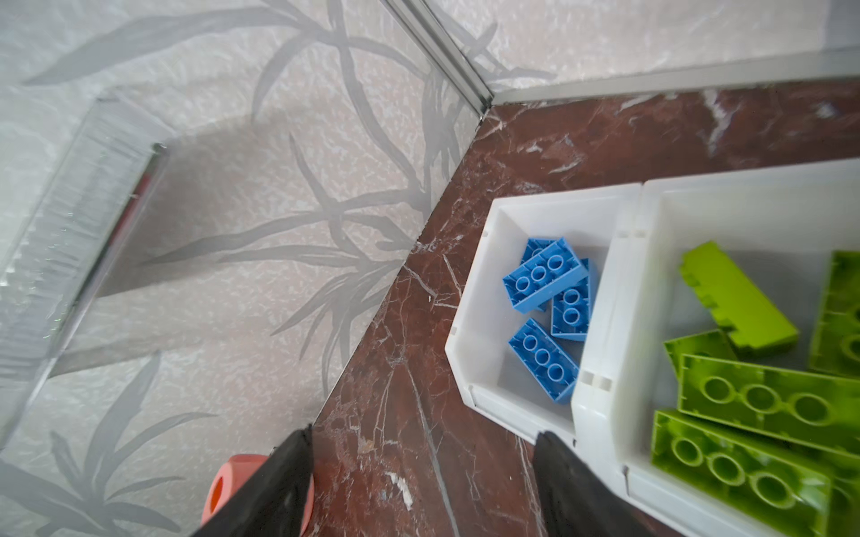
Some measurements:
[request] If a pointer moved straight across the picture from right to left, would it pass the blue lego at (553, 368) before the lime green brick at (754, 474)?
[reply] no
[request] If you ran a tape measure from the lens to each object, which of the green lego at (763, 332) or the blue brick at (574, 300) would give the smaller reading?
[reply] the green lego
[request] After rotating the picture half a turn, is the blue lego at (553, 368) on the left or right of the lime green brick at (754, 474)?
[reply] right
[request] As the camera sees it, are both 'the gripper isn't left of the blue brick at (574, 300)' and 'the blue brick at (574, 300) isn't right of the gripper' true?
[reply] no
[request] Which statement about distance from the camera is false: the lime green brick at (754, 474) is nearer or the blue lego at (553, 368) is nearer?
[reply] the blue lego is nearer
[request] Sliding the green lego at (763, 332) toward the blue brick at (574, 300)? Push it left or right, as the camera sees it?
[reply] left
